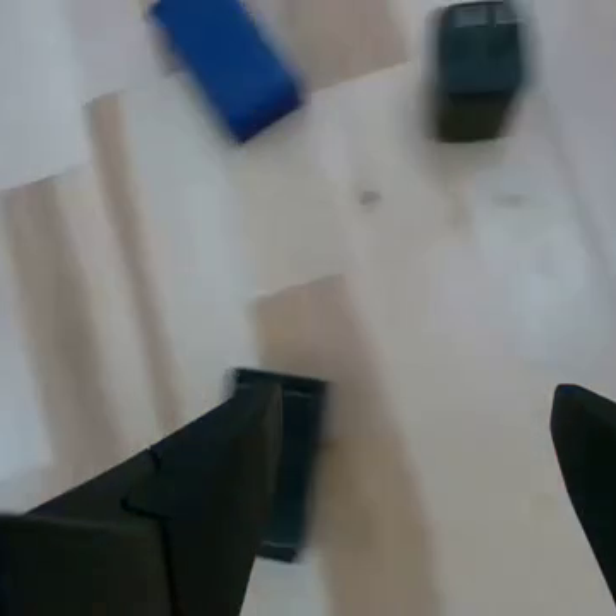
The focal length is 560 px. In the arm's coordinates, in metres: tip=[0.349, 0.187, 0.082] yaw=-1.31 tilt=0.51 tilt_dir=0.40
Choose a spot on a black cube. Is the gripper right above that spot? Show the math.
Black cube: pixel (478, 64)
Going straight down, the gripper lands at: (417, 400)
Gap right in the image: about 0.020 m
Gap up in the image: about 0.104 m
Image right, in the arm's axes = (cos(yaw), sin(yaw)) = (cos(-1.31), sin(-1.31)) = (0.258, -0.966)
Image up, in the arm's axes = (-sin(yaw), cos(yaw)) = (0.966, 0.258)
Move = gap right * image right + gap up * image up = 0.020 * (0.258, -0.966) + 0.104 * (0.966, 0.258) = (0.106, 0.008) m
New position = tip + move = (0.349, 0.187) + (0.106, 0.008) = (0.455, 0.195) m
Distance to move = sqrt(0.106^2 + 0.008^2) = 0.106 m
Lined up (within 0.02 m)? 0.106 >= 0.02, so no
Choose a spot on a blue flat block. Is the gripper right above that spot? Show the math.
Blue flat block: pixel (226, 64)
Going straight down, the gripper lands at: (417, 400)
Gap right in the image: about -0.068 m
Gap up in the image: about 0.121 m
Image right, in the arm's axes = (cos(yaw), sin(yaw)) = (cos(-1.31), sin(-1.31)) = (0.258, -0.966)
Image up, in the arm's axes = (-sin(yaw), cos(yaw)) = (0.966, 0.258)
Move = gap right * image right + gap up * image up = -0.068 * (0.258, -0.966) + 0.121 * (0.966, 0.258) = (0.099, 0.097) m
New position = tip + move = (0.349, 0.187) + (0.099, 0.097) = (0.448, 0.284) m
Distance to move = sqrt(0.099^2 + 0.097^2) = 0.139 m
Lined up (within 0.02 m)? 0.139 >= 0.02, so no
